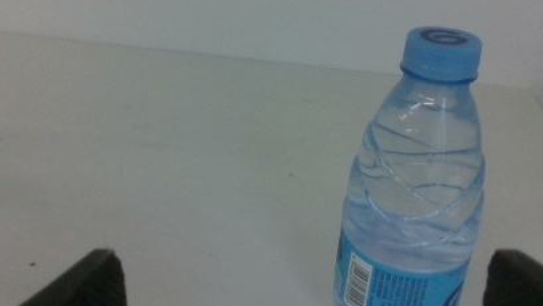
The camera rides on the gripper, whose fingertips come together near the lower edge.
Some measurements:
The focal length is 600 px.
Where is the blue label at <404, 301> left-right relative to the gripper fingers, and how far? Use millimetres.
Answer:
54 millimetres right, roughly.
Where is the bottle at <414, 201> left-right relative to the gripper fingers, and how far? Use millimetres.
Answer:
54 millimetres right, roughly.
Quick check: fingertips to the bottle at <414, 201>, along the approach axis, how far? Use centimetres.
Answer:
Close to 13.5 centimetres.
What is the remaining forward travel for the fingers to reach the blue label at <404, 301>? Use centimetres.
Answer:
Approximately 13.4 centimetres.
